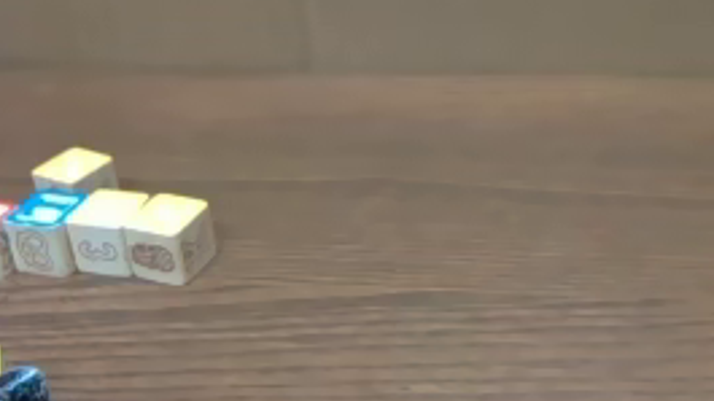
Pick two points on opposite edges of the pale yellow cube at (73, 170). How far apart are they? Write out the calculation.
Physical size ≈ 4.0 cm
Opposite edges: (33, 170), (114, 170)
Apparent size = 114 - 33 = 81 px
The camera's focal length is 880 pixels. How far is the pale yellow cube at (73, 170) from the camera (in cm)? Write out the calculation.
Depth = focal length × physical size / apparent size = 880 × 4.0 / 81 = 43.5 cm
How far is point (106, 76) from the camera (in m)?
0.649
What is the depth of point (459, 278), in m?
0.422
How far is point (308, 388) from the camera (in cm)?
35.6
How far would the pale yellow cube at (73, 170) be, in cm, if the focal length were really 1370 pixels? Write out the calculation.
Depth = focal length × physical size / apparent size = 1370 × 4.0 / 81 = 67.7 cm
